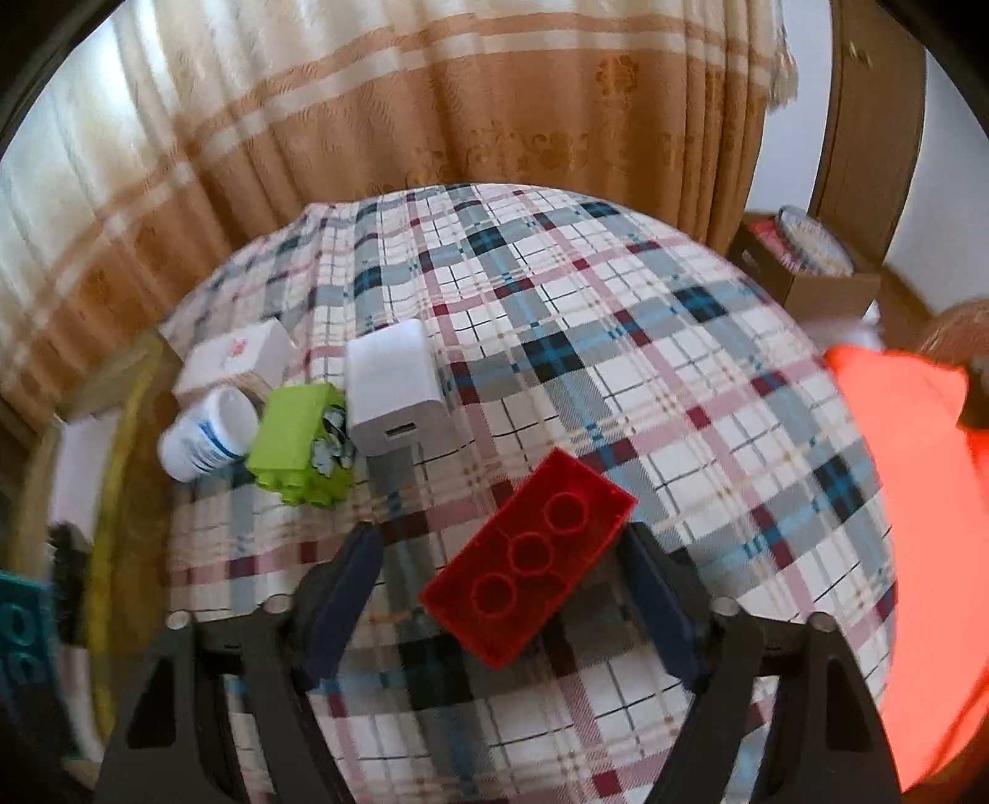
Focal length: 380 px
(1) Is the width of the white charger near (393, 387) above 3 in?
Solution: no
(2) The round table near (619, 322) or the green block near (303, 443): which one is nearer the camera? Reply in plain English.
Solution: Comparing the round table near (619, 322) and the green block near (303, 443), the smaller distance from the camera belongs to the green block.
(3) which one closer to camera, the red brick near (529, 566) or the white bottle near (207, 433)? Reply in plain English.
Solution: The red brick near (529, 566) and the white bottle near (207, 433) differ in depth, and the closer of them is the red brick.
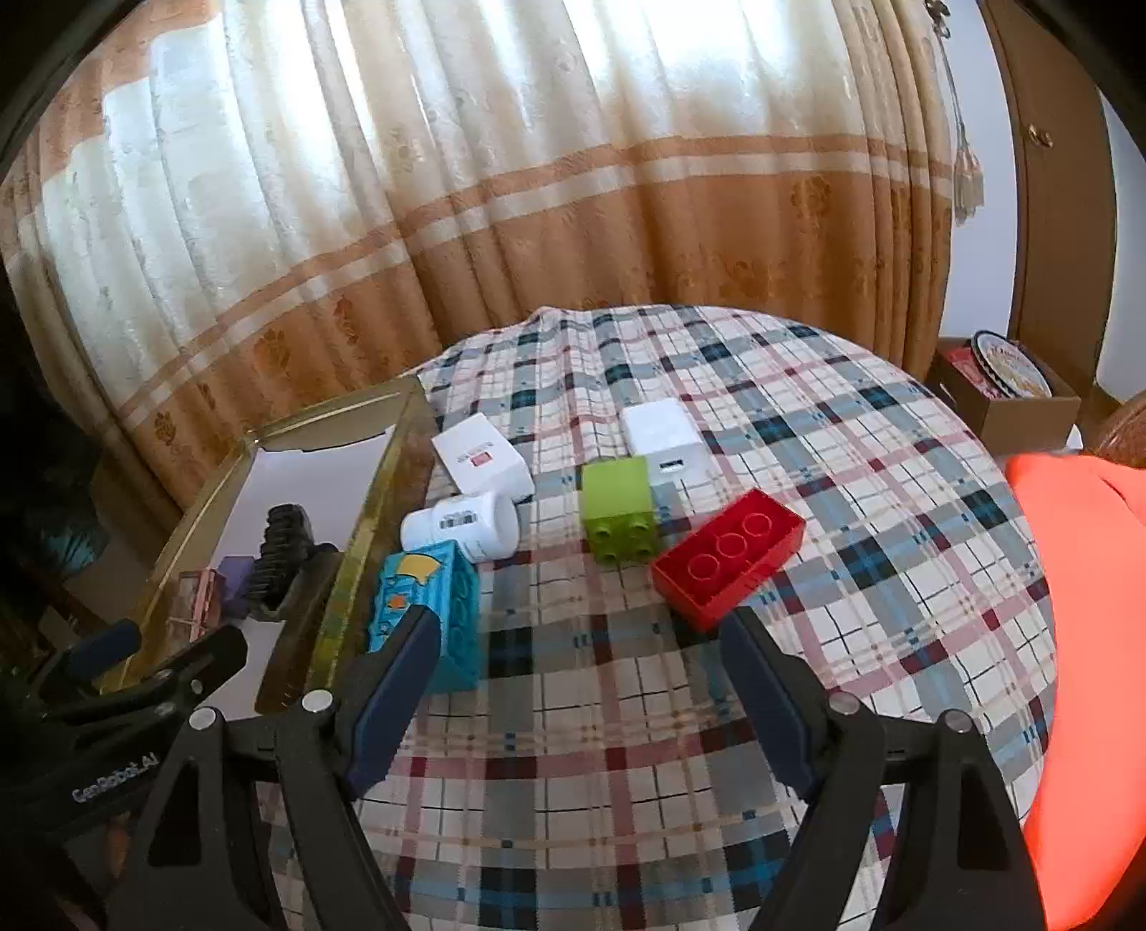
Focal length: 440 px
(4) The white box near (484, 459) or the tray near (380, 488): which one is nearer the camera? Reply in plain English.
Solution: Comparing the white box near (484, 459) and the tray near (380, 488), the smaller distance from the camera belongs to the tray.
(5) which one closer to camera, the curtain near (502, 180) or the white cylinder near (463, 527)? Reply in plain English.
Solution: The curtain near (502, 180) and the white cylinder near (463, 527) differ in depth, and the closer of them is the white cylinder.
